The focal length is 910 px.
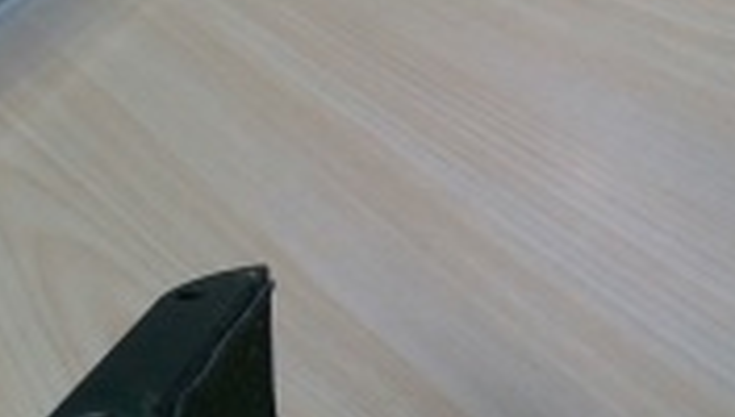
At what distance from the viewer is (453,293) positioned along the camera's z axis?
0.174 m

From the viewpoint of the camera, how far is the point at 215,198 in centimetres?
21.7

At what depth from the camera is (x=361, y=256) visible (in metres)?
0.189

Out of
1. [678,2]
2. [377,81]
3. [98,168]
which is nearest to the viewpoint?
[678,2]

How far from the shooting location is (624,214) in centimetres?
16.8

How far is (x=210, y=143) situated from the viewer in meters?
0.229

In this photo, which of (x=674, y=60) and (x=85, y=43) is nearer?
(x=674, y=60)

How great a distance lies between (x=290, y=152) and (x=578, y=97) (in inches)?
2.69

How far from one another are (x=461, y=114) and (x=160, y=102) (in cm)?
8.8

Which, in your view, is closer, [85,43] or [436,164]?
[436,164]

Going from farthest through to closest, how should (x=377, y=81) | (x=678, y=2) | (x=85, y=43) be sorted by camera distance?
(x=85, y=43), (x=377, y=81), (x=678, y=2)

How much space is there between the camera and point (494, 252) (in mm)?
175

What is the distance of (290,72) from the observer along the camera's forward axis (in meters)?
0.233

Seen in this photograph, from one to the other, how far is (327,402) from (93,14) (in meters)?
0.165

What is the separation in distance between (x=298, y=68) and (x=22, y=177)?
3.21 inches

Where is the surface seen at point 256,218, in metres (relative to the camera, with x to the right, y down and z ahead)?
(-0.024, 0.003, 0.208)

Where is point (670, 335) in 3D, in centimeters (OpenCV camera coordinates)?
(5.2, 2.2, 15.1)

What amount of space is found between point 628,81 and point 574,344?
61mm

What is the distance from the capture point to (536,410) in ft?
0.501

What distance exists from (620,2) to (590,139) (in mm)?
39

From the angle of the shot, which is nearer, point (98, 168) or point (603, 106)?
point (603, 106)

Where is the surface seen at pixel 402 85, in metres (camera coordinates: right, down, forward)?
(0.009, -0.028, 0.213)

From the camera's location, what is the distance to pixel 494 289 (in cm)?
17.0
